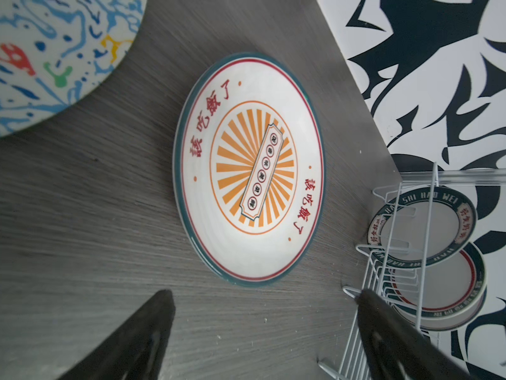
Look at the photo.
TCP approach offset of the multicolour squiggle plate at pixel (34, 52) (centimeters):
6
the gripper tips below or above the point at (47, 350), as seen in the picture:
above
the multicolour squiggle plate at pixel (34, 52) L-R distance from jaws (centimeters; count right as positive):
-11
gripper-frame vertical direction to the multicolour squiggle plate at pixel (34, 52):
up
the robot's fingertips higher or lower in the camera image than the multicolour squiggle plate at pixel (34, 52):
lower
